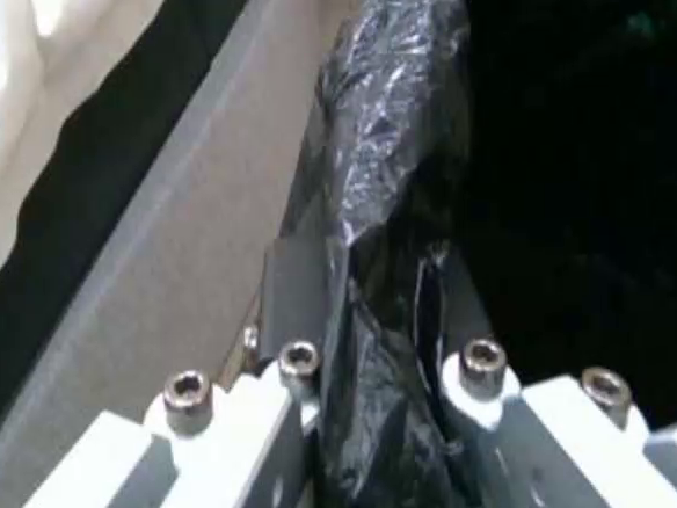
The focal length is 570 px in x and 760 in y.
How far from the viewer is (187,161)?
1.815 ft

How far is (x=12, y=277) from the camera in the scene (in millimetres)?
386

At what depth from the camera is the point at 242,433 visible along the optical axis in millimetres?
82

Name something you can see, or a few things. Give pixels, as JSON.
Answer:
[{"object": "crinkly black bag", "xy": [397, 195]}]

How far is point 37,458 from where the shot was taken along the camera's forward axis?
1.328ft

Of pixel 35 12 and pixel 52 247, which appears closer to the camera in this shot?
pixel 35 12

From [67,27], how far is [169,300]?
0.715ft

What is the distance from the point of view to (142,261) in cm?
49.6

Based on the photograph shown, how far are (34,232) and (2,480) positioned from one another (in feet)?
0.434

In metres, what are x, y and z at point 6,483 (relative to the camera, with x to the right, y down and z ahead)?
(-0.232, 0.120, 0.384)

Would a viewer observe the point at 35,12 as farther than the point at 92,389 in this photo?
No

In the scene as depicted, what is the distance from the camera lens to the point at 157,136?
0.543m

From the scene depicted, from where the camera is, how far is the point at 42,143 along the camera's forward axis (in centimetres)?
39.1

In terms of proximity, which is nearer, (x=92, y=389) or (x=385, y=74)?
(x=385, y=74)

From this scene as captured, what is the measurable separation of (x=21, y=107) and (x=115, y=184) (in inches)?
6.08

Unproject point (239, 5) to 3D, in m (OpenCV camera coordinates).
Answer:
(-0.126, -0.237, 0.703)

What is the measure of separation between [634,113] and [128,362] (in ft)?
1.380

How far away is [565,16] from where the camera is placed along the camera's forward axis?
6.68 inches
